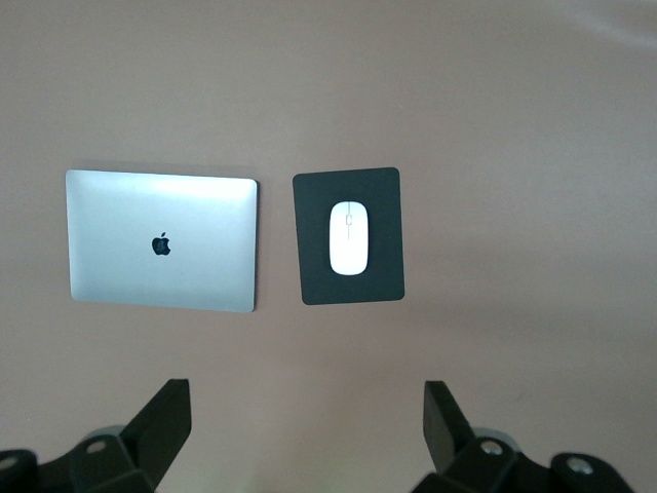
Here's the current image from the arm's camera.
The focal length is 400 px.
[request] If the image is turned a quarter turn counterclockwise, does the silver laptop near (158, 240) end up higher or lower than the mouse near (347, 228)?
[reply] lower
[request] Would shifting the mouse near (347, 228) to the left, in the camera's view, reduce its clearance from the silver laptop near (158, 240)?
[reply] yes
